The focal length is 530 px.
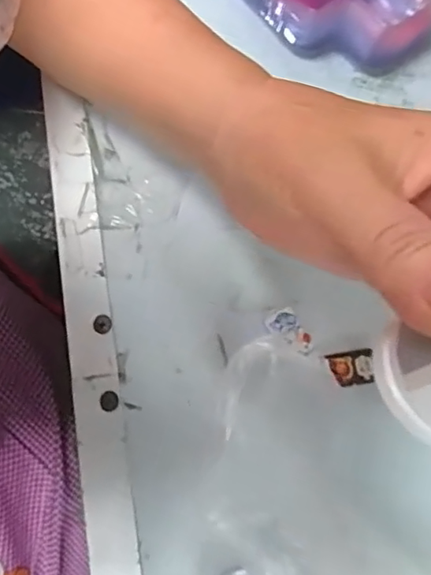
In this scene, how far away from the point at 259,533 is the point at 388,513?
2.26 inches

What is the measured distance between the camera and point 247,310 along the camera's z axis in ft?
0.971

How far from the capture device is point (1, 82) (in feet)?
3.041

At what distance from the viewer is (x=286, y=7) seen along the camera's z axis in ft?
0.993

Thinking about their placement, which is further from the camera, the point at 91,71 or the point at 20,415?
the point at 20,415

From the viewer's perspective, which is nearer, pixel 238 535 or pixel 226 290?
pixel 238 535

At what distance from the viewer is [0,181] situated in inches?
36.54

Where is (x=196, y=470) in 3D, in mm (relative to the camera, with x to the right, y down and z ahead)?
(-13, 87, 276)

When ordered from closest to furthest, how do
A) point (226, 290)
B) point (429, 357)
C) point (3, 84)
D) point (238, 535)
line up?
point (429, 357), point (238, 535), point (226, 290), point (3, 84)

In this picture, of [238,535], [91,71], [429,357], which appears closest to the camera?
[429,357]

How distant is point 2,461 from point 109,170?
188 mm

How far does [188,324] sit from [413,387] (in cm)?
15.1

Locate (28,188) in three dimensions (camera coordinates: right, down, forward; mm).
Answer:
(-351, -187, 933)

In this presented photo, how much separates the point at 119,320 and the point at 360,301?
0.414 feet

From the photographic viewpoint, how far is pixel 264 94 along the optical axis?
0.633 feet

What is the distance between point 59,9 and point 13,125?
0.793m

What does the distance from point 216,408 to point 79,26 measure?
0.650 feet

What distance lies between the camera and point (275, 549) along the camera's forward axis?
267mm

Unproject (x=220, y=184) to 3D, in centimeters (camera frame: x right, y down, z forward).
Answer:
(0.0, -4.1, 20.5)

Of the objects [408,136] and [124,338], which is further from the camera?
[124,338]

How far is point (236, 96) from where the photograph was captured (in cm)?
19.7

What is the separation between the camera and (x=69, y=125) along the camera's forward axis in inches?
11.76

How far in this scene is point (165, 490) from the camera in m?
0.273
